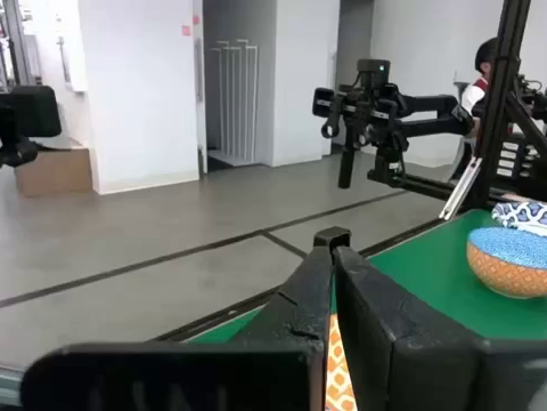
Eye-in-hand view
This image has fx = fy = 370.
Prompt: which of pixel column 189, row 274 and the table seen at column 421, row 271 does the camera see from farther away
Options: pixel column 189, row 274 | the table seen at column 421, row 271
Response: pixel column 189, row 274

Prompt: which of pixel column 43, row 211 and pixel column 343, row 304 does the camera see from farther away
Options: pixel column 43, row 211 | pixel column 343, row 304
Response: pixel column 43, row 211

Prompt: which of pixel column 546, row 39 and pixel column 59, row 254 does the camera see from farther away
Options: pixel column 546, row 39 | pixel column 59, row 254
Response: pixel column 546, row 39

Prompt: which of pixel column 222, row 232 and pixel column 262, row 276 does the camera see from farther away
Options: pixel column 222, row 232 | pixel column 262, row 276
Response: pixel column 222, row 232

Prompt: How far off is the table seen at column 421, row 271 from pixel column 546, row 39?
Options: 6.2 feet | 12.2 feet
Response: 12.2 feet

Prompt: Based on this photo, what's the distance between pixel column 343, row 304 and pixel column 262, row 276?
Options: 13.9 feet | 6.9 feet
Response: 6.9 feet

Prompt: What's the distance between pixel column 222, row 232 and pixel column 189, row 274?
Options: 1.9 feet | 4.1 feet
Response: 1.9 feet

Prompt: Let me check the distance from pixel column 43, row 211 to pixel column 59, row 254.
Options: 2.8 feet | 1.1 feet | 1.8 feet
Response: 2.8 feet

